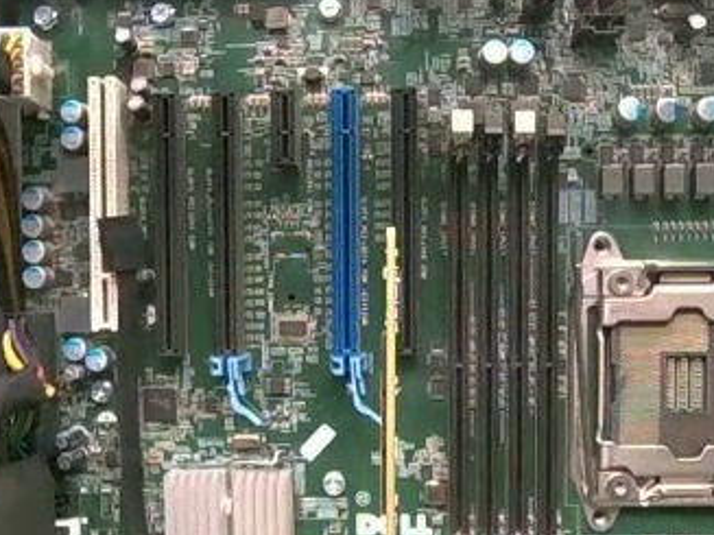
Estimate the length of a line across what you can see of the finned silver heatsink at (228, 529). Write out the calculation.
Actual size ≈ 4.4 cm
Edges: (167, 531), (293, 528)
Size in the image = √((293 - 167)² + (531 - 528)²) = 126 px
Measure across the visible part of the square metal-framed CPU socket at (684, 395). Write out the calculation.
Actual size ≈ 8.3 cm
Edges: (684, 263), (684, 505)
Size in the image = 505 - 263 = 242 px
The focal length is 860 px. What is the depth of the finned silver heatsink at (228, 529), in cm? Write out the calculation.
Distance = focal length · actual size / size in the image = 860 · 4.4 / 126 = 30.0 cm
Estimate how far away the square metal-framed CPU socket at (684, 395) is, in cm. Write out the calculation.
Distance = focal length · actual size / size in the image = 860 · 8.3 / 242 = 29.5 cm
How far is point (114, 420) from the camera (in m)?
0.306
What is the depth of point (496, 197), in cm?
29.4
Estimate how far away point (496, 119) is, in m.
0.279
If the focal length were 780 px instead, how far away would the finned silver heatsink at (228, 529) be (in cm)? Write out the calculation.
Distance = focal length · actual size / size in the image = 780 · 4.4 / 126 = 27.2 cm
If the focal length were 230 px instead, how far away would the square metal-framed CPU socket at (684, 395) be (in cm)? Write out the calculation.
Distance = focal length · actual size / size in the image = 230 · 8.3 / 242 = 7.9 cm
